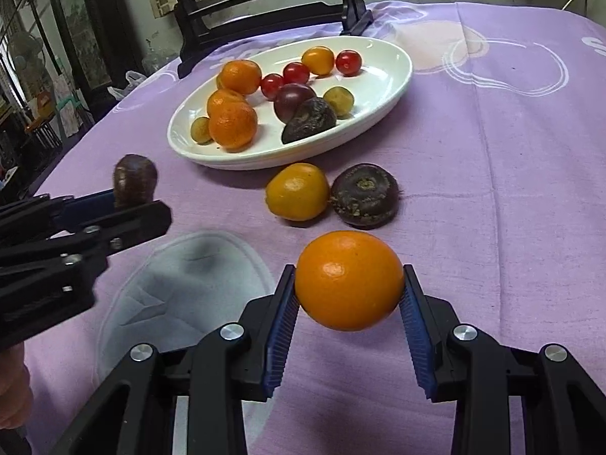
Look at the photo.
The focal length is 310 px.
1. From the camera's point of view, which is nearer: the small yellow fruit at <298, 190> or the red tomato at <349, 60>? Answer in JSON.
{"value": "small yellow fruit"}
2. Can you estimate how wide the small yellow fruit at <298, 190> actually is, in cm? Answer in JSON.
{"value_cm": 4.0}
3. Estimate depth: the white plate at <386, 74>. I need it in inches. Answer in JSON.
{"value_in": 12.2}
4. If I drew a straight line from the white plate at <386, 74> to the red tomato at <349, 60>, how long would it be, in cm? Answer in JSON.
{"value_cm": 4.6}
